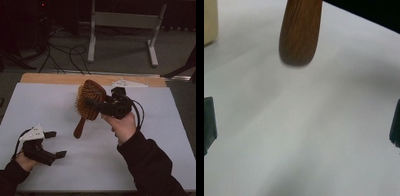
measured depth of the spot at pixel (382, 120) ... 24.5 cm
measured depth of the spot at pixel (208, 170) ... 13.8 cm
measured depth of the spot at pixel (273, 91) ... 22.3 cm
